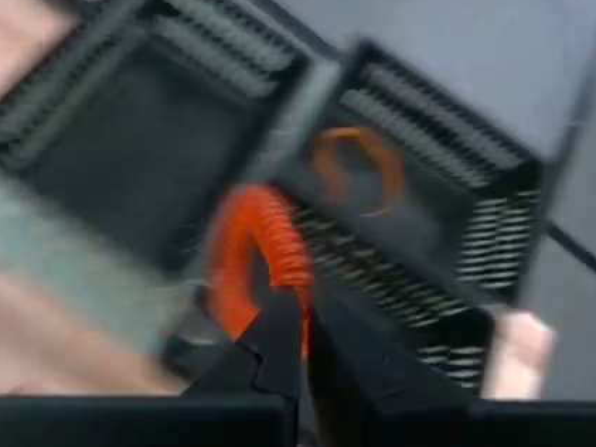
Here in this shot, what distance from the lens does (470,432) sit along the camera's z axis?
0.038m

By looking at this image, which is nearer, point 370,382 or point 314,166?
point 370,382

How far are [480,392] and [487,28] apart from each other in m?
2.088

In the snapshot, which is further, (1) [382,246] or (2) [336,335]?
(1) [382,246]

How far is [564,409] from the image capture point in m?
0.037

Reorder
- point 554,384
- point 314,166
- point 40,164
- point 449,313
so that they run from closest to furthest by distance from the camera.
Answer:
1. point 40,164
2. point 449,313
3. point 314,166
4. point 554,384

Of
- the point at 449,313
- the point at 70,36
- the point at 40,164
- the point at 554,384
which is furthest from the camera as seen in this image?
the point at 554,384

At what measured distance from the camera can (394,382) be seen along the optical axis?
2.48 inches

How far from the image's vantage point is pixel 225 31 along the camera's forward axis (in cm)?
26.9

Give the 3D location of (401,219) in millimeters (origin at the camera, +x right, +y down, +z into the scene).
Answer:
(69, -2, 314)

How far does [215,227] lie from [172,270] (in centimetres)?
3.3

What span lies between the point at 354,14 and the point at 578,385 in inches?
60.56

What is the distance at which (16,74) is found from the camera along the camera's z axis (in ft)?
0.640

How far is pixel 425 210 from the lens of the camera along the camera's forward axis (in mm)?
324

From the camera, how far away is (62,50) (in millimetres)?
213

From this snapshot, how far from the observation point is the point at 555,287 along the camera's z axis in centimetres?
171.7

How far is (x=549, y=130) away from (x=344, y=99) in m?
1.910

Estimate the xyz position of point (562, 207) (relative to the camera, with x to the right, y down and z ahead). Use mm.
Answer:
(1008, -62, 1820)

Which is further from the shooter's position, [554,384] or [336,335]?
[554,384]

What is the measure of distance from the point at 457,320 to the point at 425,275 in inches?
1.65

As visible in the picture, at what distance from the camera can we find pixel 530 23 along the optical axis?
6.905ft

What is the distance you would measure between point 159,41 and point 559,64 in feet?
7.427

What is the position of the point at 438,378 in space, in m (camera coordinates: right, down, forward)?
(0.019, 0.022, 0.065)
